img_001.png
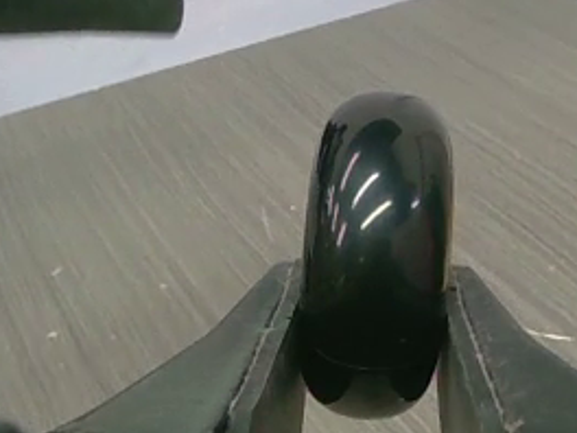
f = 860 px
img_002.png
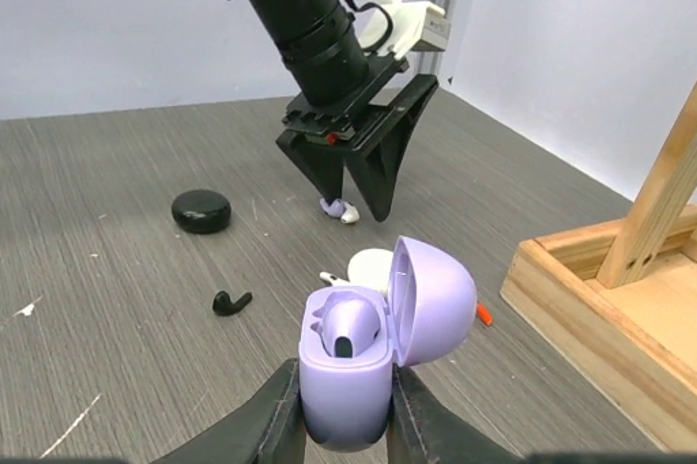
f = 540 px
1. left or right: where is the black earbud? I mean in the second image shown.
left
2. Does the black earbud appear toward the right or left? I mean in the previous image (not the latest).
right
